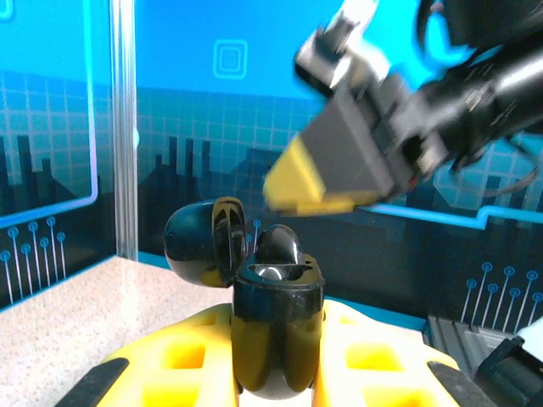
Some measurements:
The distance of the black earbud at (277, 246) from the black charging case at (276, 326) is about 2 centimeters.
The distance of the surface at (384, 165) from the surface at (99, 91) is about 73 centimeters.
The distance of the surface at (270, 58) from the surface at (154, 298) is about 53 centimeters.
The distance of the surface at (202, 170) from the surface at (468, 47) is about 62 centimeters.
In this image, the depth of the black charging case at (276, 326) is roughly 6 centimeters.
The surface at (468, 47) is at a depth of 20 centimeters.
